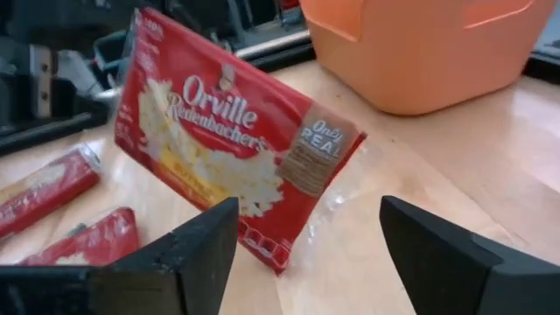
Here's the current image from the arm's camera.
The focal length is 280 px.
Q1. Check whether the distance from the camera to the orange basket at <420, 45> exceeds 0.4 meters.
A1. No

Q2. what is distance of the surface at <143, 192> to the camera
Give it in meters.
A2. Around 0.275 meters

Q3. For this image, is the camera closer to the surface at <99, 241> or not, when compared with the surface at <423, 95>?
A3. Yes

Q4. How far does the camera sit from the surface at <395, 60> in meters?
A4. Around 0.235 meters

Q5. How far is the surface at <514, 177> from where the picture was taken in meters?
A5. Around 0.192 meters

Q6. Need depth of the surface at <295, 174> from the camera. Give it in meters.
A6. Around 0.148 meters

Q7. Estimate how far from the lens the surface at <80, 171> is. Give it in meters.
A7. Around 0.303 meters

